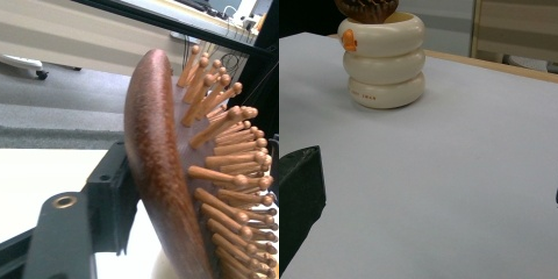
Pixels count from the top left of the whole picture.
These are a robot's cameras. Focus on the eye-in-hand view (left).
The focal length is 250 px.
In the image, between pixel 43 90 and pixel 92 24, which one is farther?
pixel 43 90

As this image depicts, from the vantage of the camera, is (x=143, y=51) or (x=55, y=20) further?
(x=143, y=51)

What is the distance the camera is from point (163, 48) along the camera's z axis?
1349 mm

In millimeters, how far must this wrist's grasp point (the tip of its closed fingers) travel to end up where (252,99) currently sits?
1289

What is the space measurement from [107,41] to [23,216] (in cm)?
113.9

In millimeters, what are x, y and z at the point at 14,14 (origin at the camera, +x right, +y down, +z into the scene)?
(-492, -502, 1101)

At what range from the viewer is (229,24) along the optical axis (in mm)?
1337

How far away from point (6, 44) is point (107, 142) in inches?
24.59

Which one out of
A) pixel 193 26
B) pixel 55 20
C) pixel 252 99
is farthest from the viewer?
pixel 252 99

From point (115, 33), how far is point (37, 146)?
65.1 centimetres

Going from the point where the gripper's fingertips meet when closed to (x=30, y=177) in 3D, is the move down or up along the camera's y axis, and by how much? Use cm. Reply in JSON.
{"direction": "down", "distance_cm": 3.6}

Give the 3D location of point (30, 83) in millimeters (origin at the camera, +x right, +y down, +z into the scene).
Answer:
(-664, -352, 1696)

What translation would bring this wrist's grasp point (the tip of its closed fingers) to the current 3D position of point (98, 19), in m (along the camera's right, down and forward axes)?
(-0.208, -0.549, 1.065)

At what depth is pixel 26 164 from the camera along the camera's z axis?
0.333m

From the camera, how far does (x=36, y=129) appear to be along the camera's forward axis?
53.43 inches

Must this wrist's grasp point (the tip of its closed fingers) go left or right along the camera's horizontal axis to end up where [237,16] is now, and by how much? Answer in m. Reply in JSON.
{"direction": "right", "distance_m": 0.586}

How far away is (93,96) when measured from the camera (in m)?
1.783

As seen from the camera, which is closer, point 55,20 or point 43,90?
point 55,20

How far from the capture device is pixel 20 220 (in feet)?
0.834

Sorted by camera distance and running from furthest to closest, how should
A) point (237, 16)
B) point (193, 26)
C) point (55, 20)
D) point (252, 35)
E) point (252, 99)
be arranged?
point (237, 16) → point (252, 35) → point (252, 99) → point (55, 20) → point (193, 26)

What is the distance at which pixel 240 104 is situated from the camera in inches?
51.98

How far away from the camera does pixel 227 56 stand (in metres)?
1.466

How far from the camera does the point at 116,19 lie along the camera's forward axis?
1.191 metres

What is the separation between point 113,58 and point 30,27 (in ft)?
1.232

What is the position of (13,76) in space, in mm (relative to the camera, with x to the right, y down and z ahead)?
(-768, -394, 1706)

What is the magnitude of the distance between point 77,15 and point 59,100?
601mm

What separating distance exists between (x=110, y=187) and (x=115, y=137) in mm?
1404
